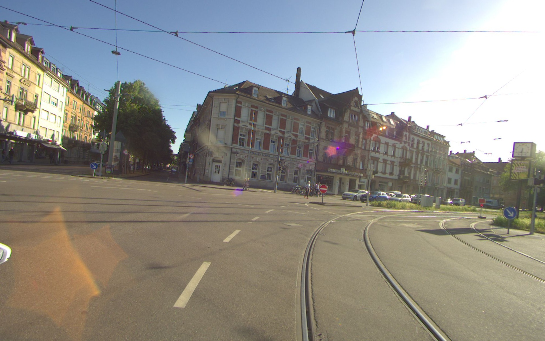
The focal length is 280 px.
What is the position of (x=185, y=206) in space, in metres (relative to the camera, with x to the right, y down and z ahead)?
(-3.40, 1.05, 10.78)

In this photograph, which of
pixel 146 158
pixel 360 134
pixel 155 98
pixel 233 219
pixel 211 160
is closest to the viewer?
pixel 233 219

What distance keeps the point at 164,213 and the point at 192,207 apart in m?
2.04

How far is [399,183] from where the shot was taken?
59200 millimetres

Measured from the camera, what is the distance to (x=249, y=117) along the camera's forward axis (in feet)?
120

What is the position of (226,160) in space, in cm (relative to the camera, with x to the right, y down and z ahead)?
(-598, -217, 3531)

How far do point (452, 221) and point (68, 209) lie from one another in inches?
766

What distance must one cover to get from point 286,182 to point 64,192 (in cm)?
3208

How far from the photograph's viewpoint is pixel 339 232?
29.3 ft

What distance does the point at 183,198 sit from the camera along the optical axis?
44.7ft

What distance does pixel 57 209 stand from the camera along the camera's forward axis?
7507 millimetres

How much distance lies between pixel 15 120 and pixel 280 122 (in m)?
38.0

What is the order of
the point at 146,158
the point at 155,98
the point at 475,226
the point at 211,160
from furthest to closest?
1. the point at 146,158
2. the point at 155,98
3. the point at 211,160
4. the point at 475,226

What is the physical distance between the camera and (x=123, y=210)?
8355 millimetres

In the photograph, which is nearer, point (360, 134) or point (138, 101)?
point (138, 101)

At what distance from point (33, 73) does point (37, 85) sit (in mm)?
2657

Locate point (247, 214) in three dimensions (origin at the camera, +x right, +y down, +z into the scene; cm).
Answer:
(-99, 131, 1046)

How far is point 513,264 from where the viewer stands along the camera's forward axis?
7.05m

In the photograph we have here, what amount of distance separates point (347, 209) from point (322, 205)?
165 centimetres

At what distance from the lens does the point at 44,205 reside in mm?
7855

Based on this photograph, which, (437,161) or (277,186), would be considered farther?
(437,161)

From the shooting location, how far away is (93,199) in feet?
33.0

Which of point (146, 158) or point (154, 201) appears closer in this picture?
point (154, 201)
